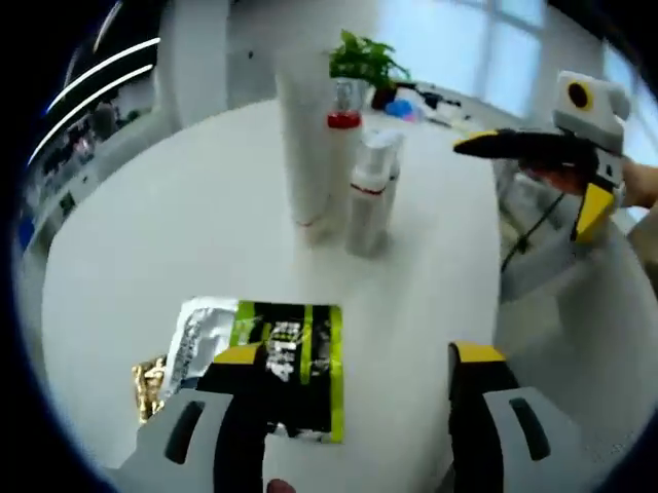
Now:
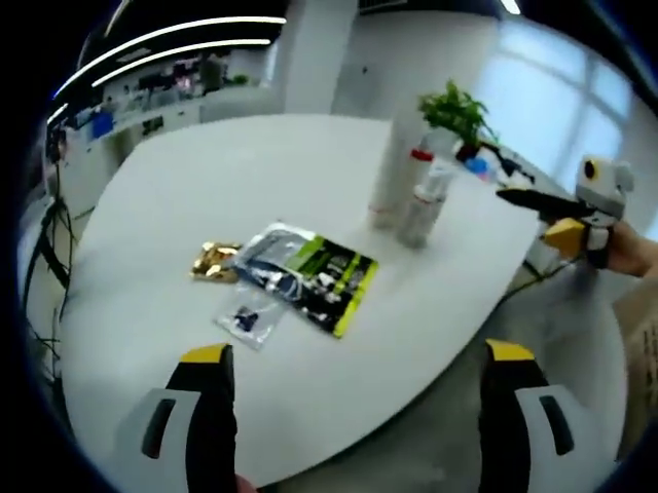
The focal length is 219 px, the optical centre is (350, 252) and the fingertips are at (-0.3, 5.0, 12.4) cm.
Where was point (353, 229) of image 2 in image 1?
[287, 263]
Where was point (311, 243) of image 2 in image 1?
[240, 318]
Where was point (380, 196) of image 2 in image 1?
[304, 202]
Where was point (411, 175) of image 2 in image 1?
[339, 152]
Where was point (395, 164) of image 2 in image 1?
[306, 147]
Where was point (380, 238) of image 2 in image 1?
[327, 257]
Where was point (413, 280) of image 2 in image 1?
[392, 305]
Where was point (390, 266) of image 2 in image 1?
[356, 298]
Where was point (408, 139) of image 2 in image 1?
[317, 100]
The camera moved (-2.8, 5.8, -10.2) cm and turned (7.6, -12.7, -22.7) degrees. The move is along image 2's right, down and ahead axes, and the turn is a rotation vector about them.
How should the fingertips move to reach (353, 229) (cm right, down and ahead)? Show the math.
Same point in image 1: (287, 263)
Lens distortion: small
Corrected for the turn = (287, 263) rotated by (-7.6, 12.7, 22.7) degrees = (331, 276)
Disparity in y = 276 - 229 = 47 px
Pixels from centre = 276 - 252 = 24 px
Depth = (focal length × move down - pixels from centre × move ahead) / disparity = (219 × 5.8 - 24 × (-10.2)) / 47 = (1270.2 - (-244.8)) / 47 = 1515 / 47 = 32.2 cm
Right of the camera = (x - centre x) × depth / focal length = (353 - 350) × 32.2 / 219 = 0.4 cm
Down from the camera = (y - centre y) × depth / focal length = (229 - 252) × 32.2 / 219 = -3.4 cm
Offset = (right, down, depth) - fingertips = (0.4, -3.4, 32.2) - (-0.3, 5.0, 12.4) = (0.7, -8.4, 19.8) cm
Would the fingertips close on that exact spot? no
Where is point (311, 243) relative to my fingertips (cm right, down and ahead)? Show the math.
Same point in image 1: (240, 318)
Lens distortion: large, but it mostly cancels out here
Corrected for the turn = (240, 318) rotated by (-7.6, 12.7, 22.7) degrees = (271, 306)
Disparity in y = 306 - 243 = 63 px
Pixels from centre = 306 - 252 = 54 px
Depth = (focal length × move down - pixels from centre × move ahead) / disparity = (219 × 5.8 - 54 × (-10.2)) / 63 = (1270.2 - (-550.8)) / 63 = 1821 / 63 = 28.9 cm
Right of the camera = (x - centre x) × depth / focal length = (311 - 350) × 28.9 / 219 = -5.1 cm
Down from the camera = (y - centre y) × depth / focal length = (243 - 252) × 28.9 / 219 = -1.2 cm
Offset = (right, down, depth) - fingertips = (-5.1, -1.2, 28.9) - (-0.3, 5.0, 12.4) = (-4.8, -6.2, 16.5) cm
Would the fingertips close on that exact spot? no
